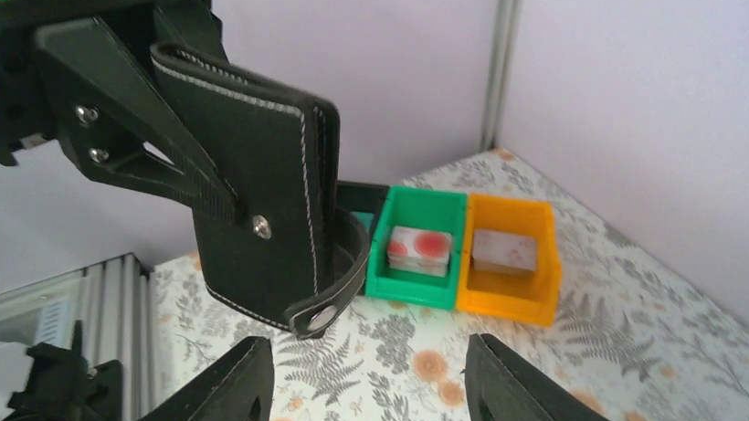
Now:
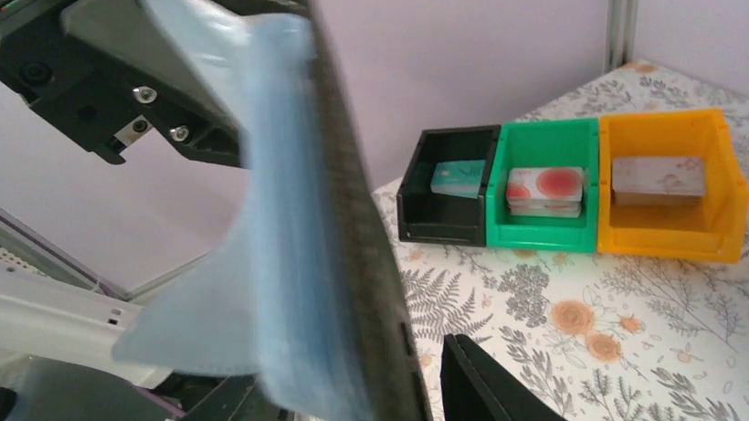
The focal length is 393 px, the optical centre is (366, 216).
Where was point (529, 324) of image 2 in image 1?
[394, 371]
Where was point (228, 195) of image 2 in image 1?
[104, 213]
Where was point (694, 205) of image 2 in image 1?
[527, 277]
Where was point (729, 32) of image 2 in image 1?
[560, 144]
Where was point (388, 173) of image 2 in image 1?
hidden
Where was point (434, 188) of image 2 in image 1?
hidden
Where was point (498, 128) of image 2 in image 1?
[387, 188]
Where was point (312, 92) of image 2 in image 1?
moved
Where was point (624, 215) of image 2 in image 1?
[478, 279]
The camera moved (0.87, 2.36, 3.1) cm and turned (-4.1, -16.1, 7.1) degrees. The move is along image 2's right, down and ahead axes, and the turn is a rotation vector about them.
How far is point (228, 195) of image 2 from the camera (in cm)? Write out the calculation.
In image 1: (104, 213)
Lens distortion: small
Corrected for the turn = (104, 213) rotated by (4.1, 16.1, -7.1) degrees = (241, 209)
Parallax in y = 209 - 195 = 14 px
Pixels from centre = 209 - 216 = -7 px
Depth = (focal length · move down - pixels from centre · move ahead) / parallax = (393 · 2.36 - (-7) · 3.1) / 14 = (927.48 - (-21.7)) / 14 = 949.18 / 14 = 67.8 cm
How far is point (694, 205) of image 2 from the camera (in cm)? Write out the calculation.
In image 1: (527, 277)
Lens distortion: small
Corrected for the turn = (527, 277) rotated by (4.1, 16.1, -7.1) degrees = (681, 225)
Parallax in y = 225 - 205 = 20 px
Pixels from centre = 225 - 216 = 9 px
Depth = (focal length · move down - pixels from centre · move ahead) / parallax = (393 · 2.36 - 9 · 3.1) / 20 = (927.48 - 27.9) / 20 = 899.58 / 20 = 45.0 cm
